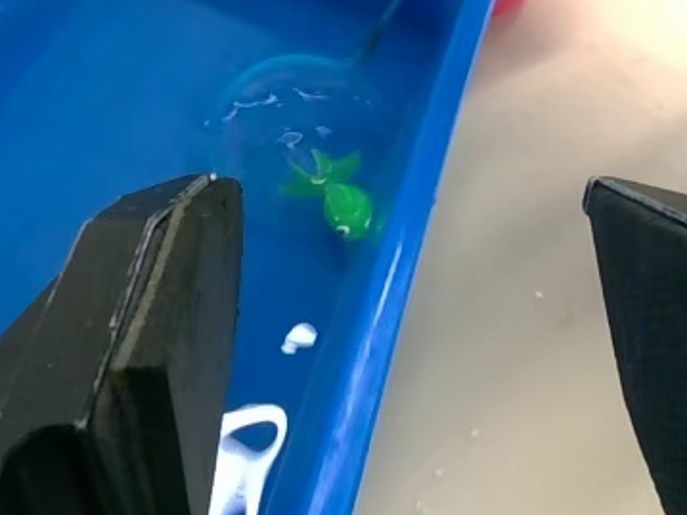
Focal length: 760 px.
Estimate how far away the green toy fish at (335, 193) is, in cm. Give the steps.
Real size ~ 2.9 cm
Endpoints: (284, 189), (369, 197)
Size in pixels = sqrt((369 - 284)**2 + (197 - 189)**2) = 85 px
Distance from the camera = focal length * real size / size in pixels = 760 * 2.9 / 85 = 25.9 cm
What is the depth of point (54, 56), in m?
0.278
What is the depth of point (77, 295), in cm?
6.2
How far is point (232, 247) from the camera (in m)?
0.087
